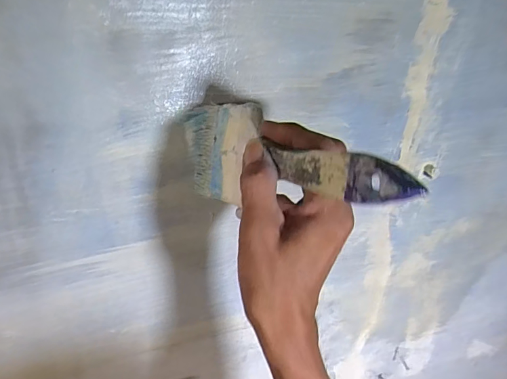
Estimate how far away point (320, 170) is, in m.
0.251
